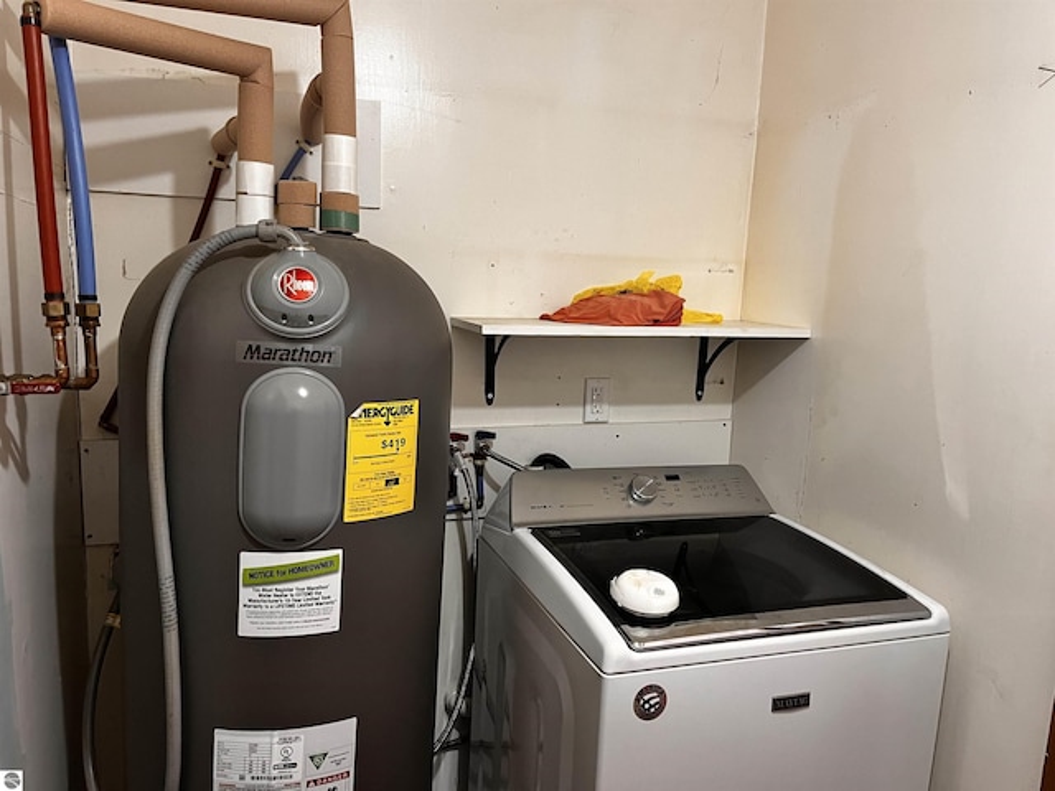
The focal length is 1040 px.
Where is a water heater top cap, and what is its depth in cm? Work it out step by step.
Pixel: (297, 294)
Endpoints: (246, 287), (346, 299)
Apparent size = sqrt((346 - 246)**2 + (299 - 287)**2) = 101 px
Real size ~ 16.5 cm
Depth = focal length * real size / apparent size = 1040 * 16.5 / 101 = 169.9 cm
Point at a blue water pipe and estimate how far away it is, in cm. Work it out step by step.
Pixel: (76, 170)
Endpoints: (60, 38), (89, 299)
Apparent size = sqrt((89 - 60)**2 + (299 - 38)**2) = 263 px
Real size ~ 45.4 cm
Depth = focal length * real size / apparent size = 1040 * 45.4 / 263 = 179.5 cm
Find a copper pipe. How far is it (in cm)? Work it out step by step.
Pixel: (88, 346)
Endpoints: (84, 389), (89, 302)
Apparent size = sqrt((89 - 84)**2 + (389 - 302)**2) = 87 px
Real size ~ 15.6 cm
Depth = focal length * real size / apparent size = 1040 * 15.6 / 87 = 186.5 cm
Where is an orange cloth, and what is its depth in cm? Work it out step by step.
Pixel: (623, 310)
Endpoints: (539, 317), (681, 307)
Apparent size = sqrt((681 - 539)**2 + (317 - 307)**2) = 142 px
Real size ~ 32.1 cm
Depth = focal length * real size / apparent size = 1040 * 32.1 / 142 = 235.1 cm
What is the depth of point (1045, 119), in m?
1.818
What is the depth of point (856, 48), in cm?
226.8
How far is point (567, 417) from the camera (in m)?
2.623
